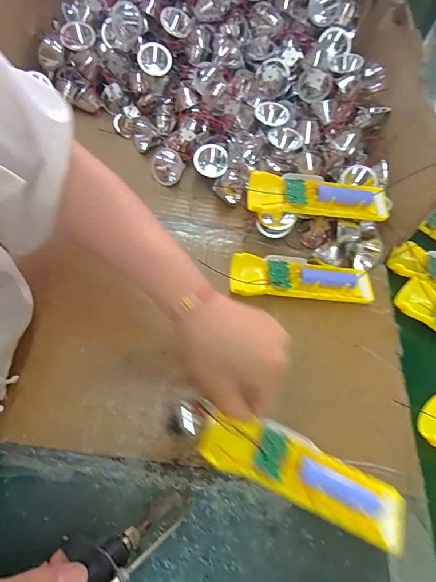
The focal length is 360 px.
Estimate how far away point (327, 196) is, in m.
0.409
